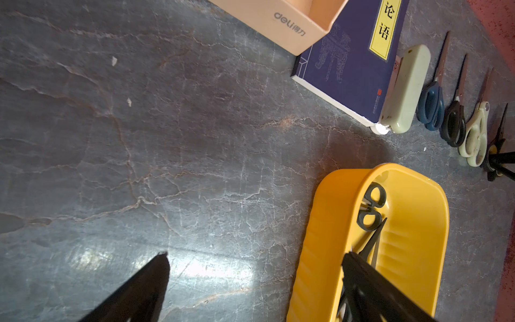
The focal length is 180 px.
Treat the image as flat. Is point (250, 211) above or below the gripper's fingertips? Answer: above
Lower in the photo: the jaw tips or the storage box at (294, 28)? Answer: the jaw tips
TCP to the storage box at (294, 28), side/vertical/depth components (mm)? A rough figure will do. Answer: 34 to the right, 113 up and 129 forward
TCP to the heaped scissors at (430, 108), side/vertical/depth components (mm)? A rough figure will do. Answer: 283 to the right, 26 up and 235 forward
